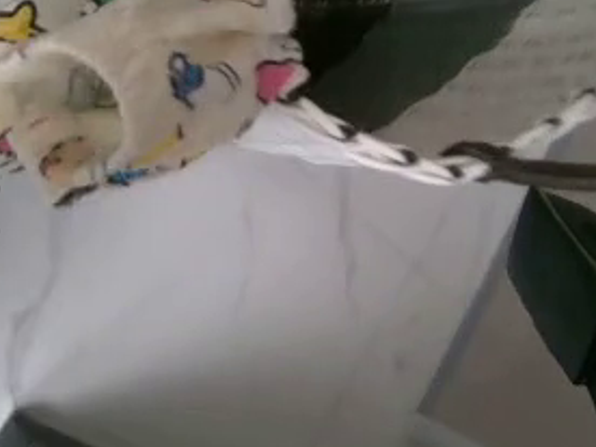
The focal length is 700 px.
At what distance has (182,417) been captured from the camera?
0.83m

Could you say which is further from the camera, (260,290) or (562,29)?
(260,290)

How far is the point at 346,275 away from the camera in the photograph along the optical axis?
93.5 cm

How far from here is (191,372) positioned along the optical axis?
0.82 metres

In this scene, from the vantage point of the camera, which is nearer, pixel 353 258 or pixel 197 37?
pixel 197 37

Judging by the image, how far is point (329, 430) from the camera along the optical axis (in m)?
0.98

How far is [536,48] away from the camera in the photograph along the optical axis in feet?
1.59

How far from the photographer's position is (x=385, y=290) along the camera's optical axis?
38.83 inches

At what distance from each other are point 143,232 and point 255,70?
0.53m

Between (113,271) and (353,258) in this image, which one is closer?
(113,271)

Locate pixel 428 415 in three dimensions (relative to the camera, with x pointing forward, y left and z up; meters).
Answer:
(1.059, -0.189, -0.284)

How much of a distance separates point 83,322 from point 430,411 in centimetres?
56.5

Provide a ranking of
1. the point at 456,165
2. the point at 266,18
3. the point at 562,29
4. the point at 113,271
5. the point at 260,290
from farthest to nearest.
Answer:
the point at 260,290, the point at 113,271, the point at 562,29, the point at 456,165, the point at 266,18

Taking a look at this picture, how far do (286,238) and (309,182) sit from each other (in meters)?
0.07

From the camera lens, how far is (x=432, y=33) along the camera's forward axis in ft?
1.94

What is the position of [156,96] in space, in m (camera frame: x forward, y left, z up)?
(0.182, 0.038, 0.034)

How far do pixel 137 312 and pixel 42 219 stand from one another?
0.15 metres

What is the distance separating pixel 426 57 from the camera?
56.2cm

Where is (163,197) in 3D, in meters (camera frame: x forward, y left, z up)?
(0.752, 0.148, 0.028)

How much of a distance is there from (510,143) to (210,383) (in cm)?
57.6

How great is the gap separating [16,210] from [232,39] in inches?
19.98

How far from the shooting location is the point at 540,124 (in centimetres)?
37.0

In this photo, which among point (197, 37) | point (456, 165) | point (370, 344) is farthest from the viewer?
point (370, 344)
